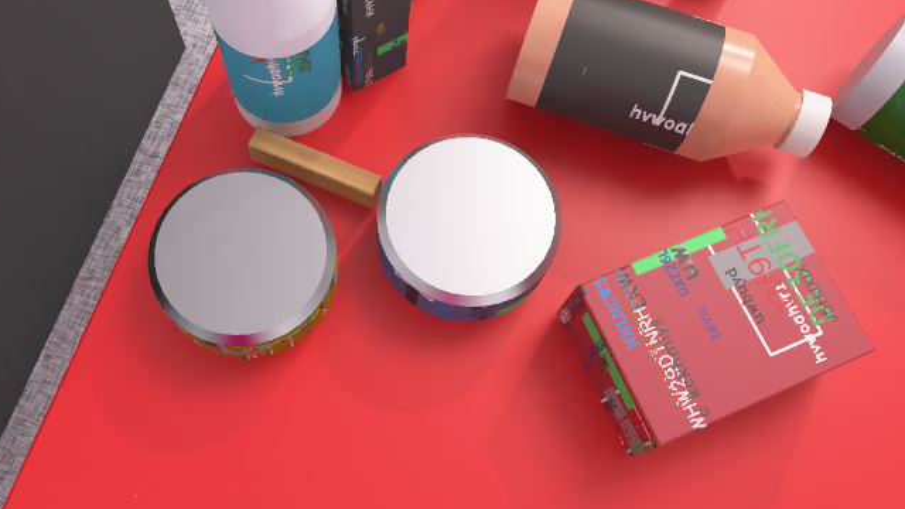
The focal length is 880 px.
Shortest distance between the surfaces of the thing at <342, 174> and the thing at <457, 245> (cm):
0.4
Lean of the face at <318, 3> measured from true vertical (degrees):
31
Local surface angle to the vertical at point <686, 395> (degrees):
90
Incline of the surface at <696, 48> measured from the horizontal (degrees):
1
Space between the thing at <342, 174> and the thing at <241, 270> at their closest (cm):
1.2
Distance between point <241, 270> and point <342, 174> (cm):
7.2
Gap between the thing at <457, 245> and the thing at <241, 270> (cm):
2.0
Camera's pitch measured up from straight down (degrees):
19
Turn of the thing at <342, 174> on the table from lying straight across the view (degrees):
22
